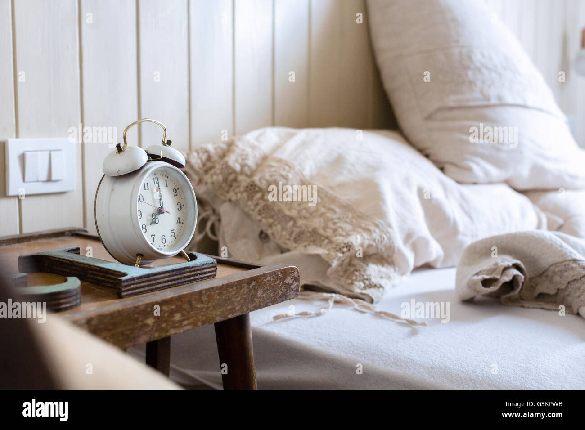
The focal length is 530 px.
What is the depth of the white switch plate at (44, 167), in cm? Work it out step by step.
Edges: (5, 167), (76, 167)
True size ≈ 12.1 cm
Apparent size = 76 − 5 = 71 px
Depth = focal length × true size / apparent size = 530 × 12.1 / 71 = 90.3 cm
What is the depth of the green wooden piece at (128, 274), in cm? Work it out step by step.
Edges: (18, 267), (215, 276)
True size ≈ 22.1 cm
Apparent size = √((215 − 18)² + (276 − 267)²) = 197 px
Depth = focal length × true size / apparent size = 530 × 22.1 / 197 = 59.5 cm
